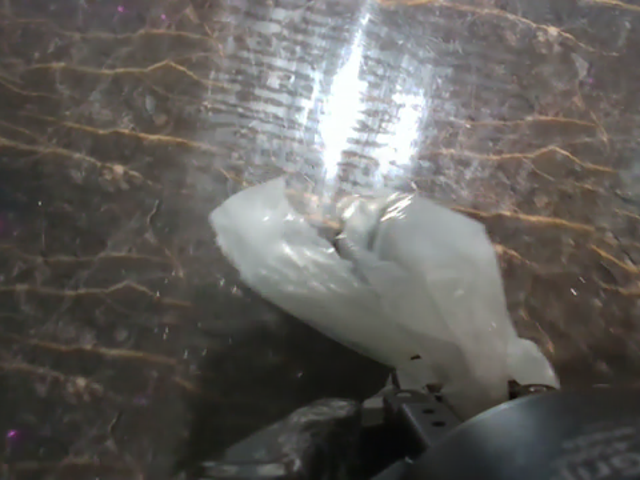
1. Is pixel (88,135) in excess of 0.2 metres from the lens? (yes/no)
Yes
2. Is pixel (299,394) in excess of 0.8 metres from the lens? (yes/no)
No
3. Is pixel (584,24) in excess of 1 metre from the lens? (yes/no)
No
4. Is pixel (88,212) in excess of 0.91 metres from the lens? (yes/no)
No
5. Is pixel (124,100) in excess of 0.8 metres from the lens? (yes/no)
No
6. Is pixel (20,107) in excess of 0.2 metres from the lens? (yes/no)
Yes
